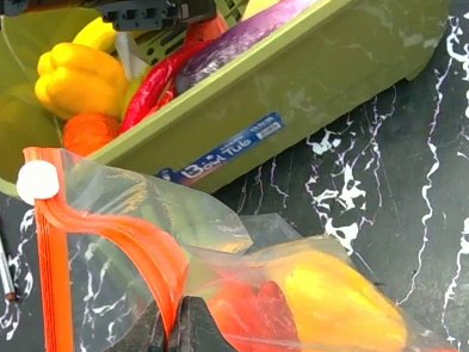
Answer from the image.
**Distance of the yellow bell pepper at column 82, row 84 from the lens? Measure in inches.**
18.2 in

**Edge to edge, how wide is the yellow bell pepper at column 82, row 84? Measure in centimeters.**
5.9 cm

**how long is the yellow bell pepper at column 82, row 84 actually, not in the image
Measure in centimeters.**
8.4 cm

